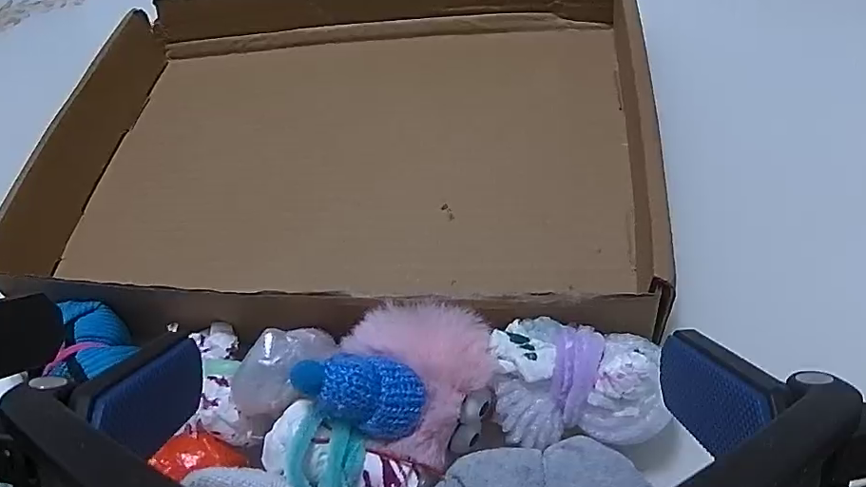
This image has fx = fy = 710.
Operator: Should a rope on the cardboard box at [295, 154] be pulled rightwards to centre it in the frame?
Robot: yes
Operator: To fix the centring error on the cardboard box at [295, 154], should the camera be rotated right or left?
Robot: left
